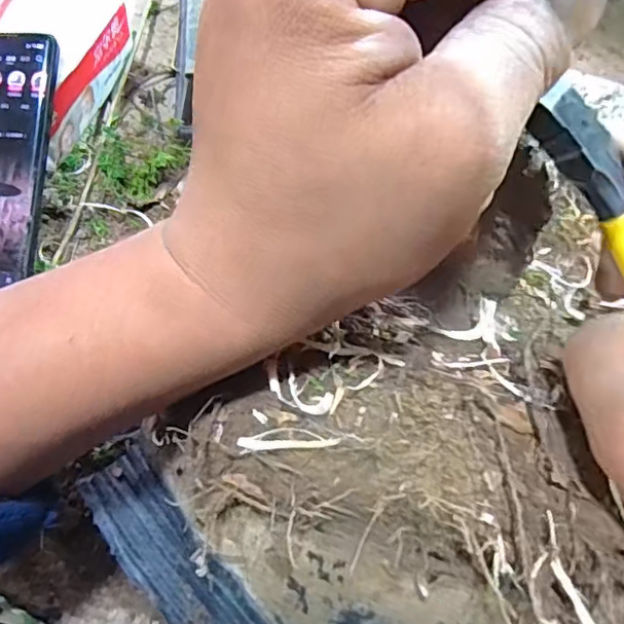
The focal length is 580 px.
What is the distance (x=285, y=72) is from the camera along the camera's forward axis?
112 mm

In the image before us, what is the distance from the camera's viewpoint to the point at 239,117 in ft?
0.392

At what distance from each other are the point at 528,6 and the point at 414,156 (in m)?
0.049

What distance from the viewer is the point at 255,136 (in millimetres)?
118

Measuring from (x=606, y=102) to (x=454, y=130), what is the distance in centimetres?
44.3

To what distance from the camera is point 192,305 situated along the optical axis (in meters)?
0.139

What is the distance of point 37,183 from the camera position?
303mm

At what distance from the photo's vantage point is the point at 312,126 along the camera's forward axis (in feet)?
0.370

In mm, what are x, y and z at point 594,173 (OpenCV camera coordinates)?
(66, -36, 156)

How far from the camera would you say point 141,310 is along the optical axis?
14.0 centimetres

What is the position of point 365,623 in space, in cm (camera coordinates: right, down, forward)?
(1.0, 7.9, 17.1)

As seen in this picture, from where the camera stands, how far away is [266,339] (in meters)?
0.144

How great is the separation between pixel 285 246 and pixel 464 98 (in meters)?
0.046

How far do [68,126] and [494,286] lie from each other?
0.932 ft

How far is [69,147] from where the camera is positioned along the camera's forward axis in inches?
14.18

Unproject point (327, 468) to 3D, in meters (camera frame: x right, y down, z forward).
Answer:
(0.001, 0.037, 0.156)
